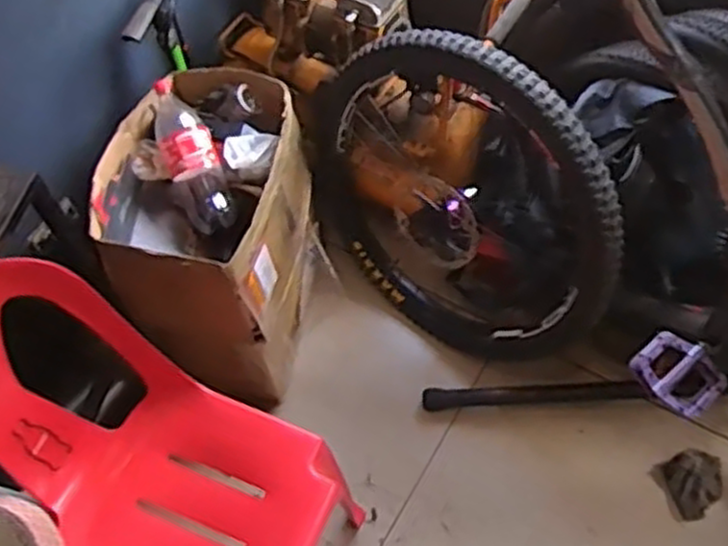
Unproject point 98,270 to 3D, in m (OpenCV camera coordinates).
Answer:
(-0.459, -0.004, 1.319)

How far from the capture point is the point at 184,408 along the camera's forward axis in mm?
1157

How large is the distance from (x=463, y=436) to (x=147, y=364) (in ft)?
2.347

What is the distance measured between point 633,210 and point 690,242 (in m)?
0.114

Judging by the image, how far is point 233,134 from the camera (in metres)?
1.454

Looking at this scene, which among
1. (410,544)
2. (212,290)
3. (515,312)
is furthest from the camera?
(515,312)

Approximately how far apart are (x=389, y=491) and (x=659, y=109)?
0.872m

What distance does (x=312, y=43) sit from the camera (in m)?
1.582

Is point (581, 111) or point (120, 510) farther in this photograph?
point (581, 111)

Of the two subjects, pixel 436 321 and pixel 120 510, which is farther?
pixel 436 321

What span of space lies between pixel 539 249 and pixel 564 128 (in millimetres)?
367

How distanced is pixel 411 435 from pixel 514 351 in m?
0.284

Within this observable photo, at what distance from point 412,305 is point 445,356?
0.441ft

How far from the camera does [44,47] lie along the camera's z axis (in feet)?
4.301

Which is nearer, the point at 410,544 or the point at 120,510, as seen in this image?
the point at 120,510

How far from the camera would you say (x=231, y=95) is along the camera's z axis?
1477 mm

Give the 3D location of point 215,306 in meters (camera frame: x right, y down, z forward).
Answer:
(-0.259, 0.058, 1.336)

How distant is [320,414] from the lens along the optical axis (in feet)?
5.287

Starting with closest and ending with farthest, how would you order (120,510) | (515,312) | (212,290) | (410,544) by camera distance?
1. (120,510)
2. (212,290)
3. (410,544)
4. (515,312)

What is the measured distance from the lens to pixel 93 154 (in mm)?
1459

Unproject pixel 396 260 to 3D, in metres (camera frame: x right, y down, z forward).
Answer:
(0.073, -0.029, 1.692)

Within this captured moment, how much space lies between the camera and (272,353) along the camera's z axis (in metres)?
1.477

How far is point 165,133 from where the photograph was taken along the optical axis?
4.664 ft
